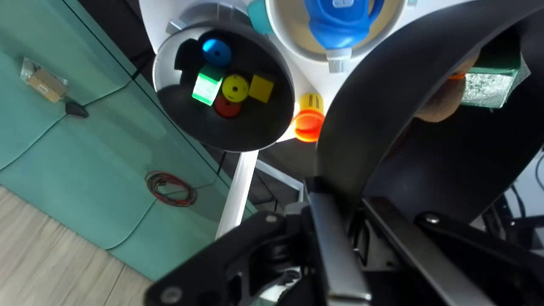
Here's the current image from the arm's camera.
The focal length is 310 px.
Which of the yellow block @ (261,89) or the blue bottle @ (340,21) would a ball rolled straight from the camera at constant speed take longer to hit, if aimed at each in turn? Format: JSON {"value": "the yellow block"}
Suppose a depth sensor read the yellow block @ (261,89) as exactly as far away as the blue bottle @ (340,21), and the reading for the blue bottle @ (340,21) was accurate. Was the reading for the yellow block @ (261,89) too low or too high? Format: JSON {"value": "too low"}
